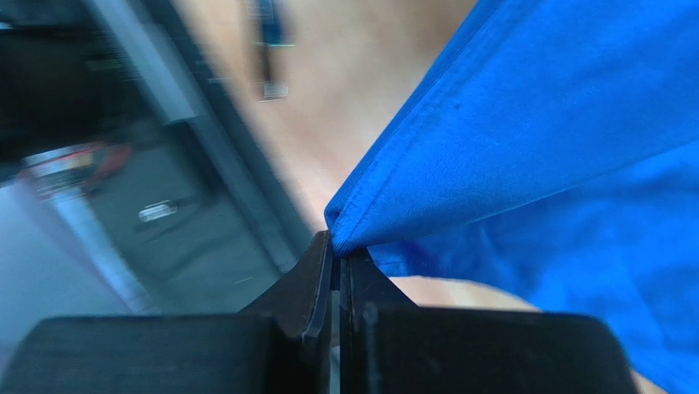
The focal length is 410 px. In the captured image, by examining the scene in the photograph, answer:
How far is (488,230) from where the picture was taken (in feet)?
0.70

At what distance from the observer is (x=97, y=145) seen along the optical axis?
26.8 cm

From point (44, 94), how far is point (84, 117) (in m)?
0.03

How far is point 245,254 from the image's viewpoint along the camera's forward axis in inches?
10.41

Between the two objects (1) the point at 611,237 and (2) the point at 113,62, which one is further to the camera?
(2) the point at 113,62

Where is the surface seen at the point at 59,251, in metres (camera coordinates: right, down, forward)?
(-0.233, 0.044, 0.315)

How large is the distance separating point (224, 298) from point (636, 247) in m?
0.24

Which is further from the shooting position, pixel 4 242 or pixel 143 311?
pixel 4 242

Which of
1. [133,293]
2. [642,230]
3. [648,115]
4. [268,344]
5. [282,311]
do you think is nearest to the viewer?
[268,344]

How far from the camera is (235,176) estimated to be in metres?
0.25

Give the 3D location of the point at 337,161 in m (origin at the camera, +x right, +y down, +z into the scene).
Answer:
(-0.007, -0.020, 0.228)

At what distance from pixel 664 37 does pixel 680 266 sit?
107 millimetres

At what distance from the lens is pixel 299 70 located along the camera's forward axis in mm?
217

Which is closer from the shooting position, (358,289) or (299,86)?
(358,289)

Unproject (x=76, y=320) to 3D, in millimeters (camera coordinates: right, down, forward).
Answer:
(-23, 10, 33)

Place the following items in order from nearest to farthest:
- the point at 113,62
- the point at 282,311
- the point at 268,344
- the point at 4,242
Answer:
1. the point at 268,344
2. the point at 282,311
3. the point at 113,62
4. the point at 4,242

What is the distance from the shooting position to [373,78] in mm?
208

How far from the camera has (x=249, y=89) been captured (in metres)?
0.23

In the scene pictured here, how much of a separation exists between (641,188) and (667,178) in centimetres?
1.1

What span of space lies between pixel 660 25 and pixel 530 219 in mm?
97

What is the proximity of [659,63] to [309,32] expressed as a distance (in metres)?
0.15

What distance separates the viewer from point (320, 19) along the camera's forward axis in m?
0.21

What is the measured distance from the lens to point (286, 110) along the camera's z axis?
8.94 inches
